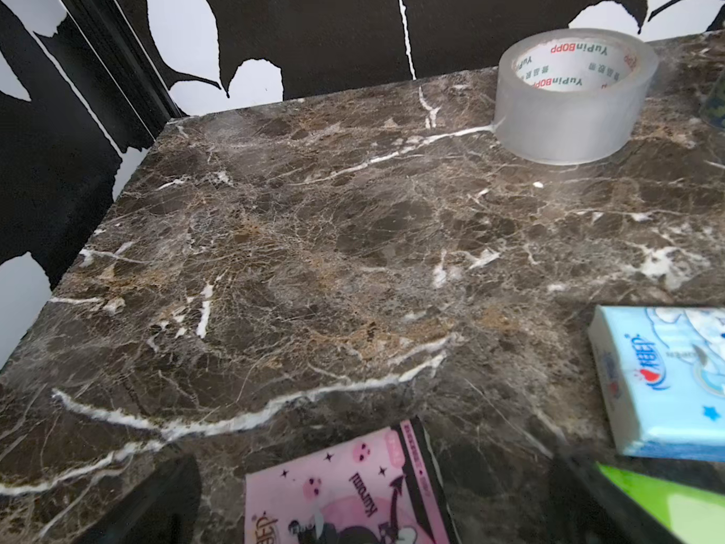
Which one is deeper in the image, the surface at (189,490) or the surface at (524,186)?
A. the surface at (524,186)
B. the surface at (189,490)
A.
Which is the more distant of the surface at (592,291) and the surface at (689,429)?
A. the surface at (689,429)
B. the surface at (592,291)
B.
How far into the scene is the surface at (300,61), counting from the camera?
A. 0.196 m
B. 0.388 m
B.
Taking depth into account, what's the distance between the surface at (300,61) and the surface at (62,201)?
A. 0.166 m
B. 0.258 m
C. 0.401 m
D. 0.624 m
B.
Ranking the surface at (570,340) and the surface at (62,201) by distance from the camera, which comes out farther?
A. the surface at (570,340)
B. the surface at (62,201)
B.
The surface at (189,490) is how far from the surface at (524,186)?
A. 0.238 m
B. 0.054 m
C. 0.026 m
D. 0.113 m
A.
